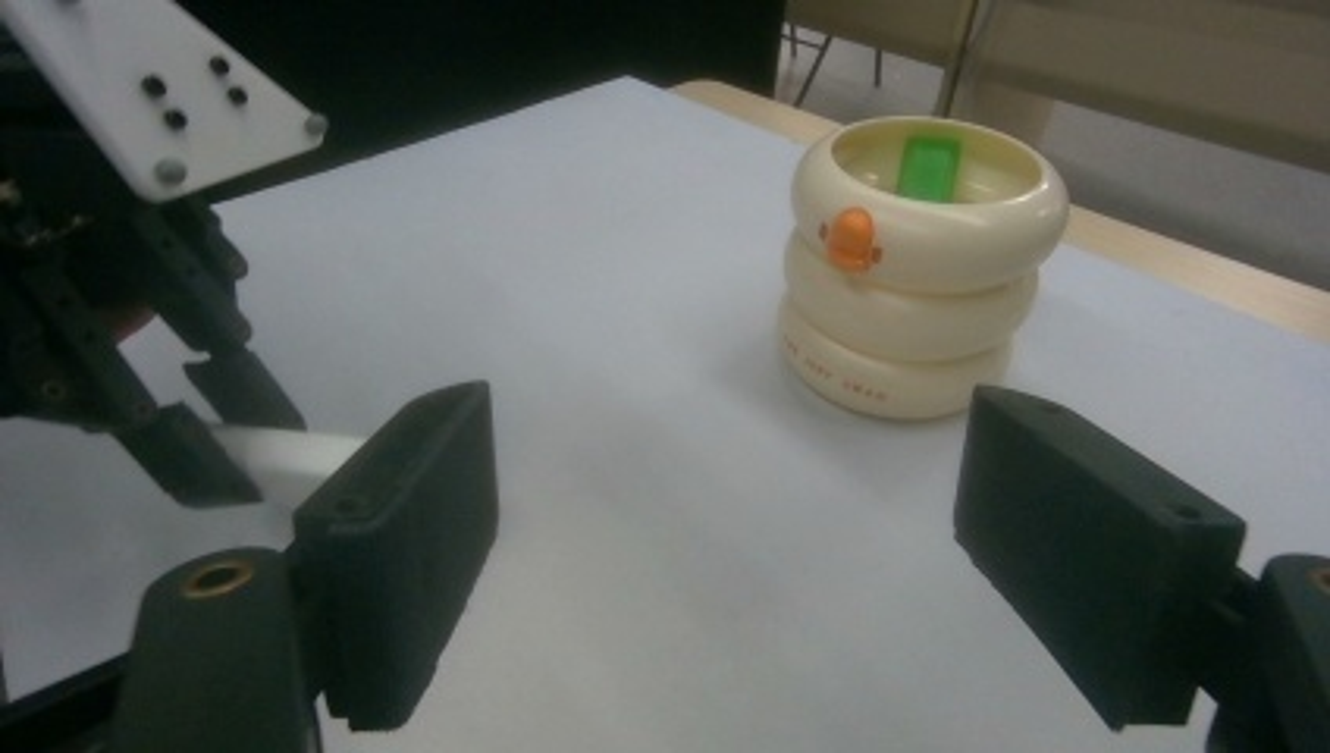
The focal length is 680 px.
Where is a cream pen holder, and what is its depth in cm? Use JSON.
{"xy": [911, 274], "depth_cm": 24.2}
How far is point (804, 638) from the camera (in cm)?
22.2
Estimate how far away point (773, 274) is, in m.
0.381
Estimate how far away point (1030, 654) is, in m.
0.217
